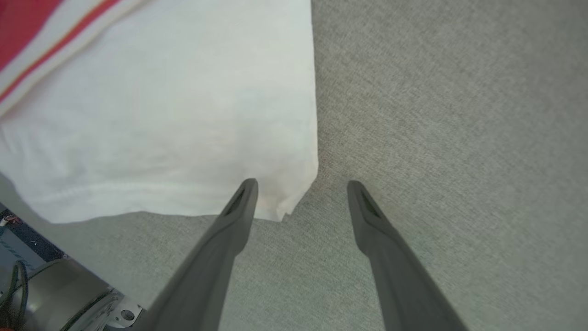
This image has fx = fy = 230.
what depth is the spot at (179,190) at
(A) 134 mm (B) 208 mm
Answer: A
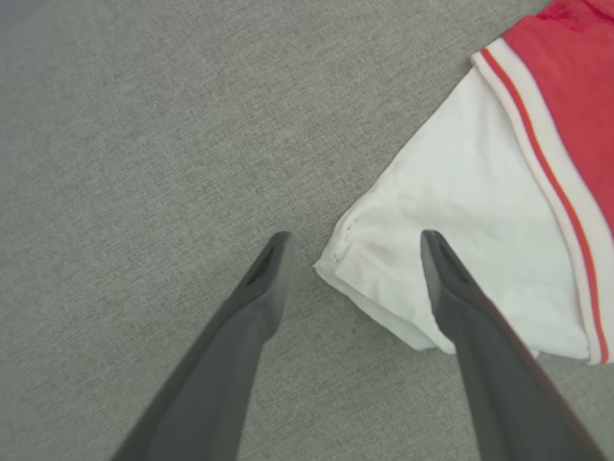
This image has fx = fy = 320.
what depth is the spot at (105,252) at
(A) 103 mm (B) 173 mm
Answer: B
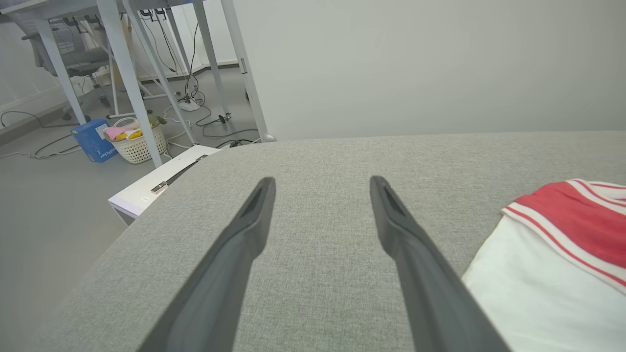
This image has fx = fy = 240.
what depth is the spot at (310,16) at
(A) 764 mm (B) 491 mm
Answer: B
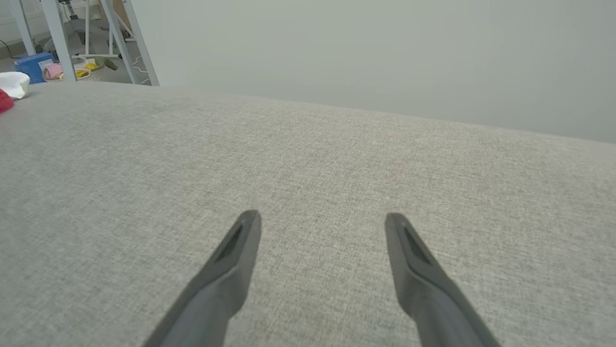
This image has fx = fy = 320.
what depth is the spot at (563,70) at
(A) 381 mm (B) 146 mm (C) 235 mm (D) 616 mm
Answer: A
